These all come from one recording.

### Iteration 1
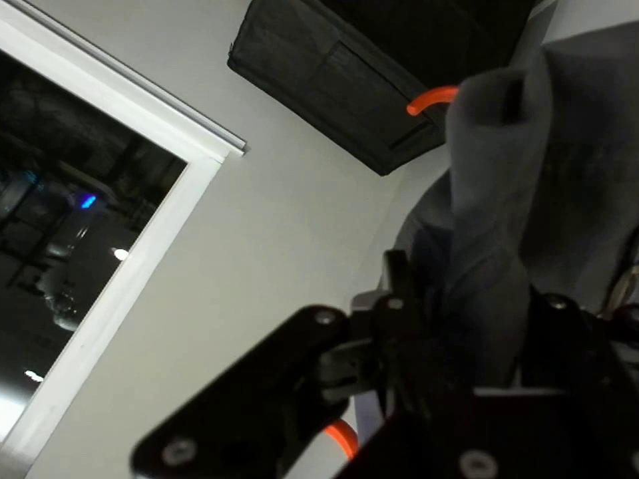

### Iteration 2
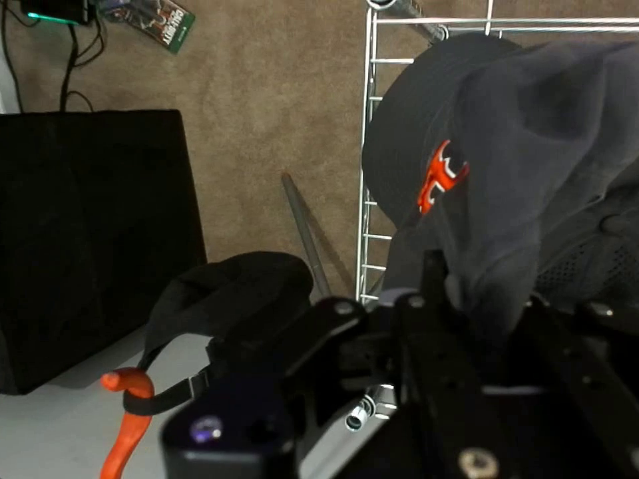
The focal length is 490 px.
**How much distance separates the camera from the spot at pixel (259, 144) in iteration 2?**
1.569 meters

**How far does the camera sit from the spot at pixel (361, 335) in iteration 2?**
0.115 meters

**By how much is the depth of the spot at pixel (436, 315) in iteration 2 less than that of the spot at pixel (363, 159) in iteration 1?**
1.439 meters

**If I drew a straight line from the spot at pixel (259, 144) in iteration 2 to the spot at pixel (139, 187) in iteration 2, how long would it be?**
0.380 meters

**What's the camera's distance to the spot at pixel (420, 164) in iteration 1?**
1.668 meters

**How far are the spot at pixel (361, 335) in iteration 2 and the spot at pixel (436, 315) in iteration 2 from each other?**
0.021 meters

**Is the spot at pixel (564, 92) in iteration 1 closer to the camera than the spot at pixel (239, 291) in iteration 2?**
yes

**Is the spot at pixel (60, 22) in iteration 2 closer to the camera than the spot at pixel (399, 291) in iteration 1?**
no

